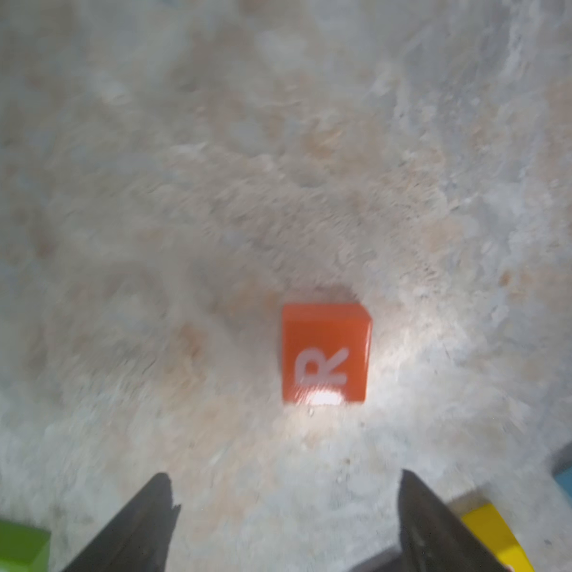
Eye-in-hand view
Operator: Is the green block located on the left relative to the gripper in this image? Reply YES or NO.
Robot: YES
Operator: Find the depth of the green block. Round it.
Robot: Its depth is about 0.14 metres.
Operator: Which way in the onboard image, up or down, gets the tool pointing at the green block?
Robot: Down from the camera's view.
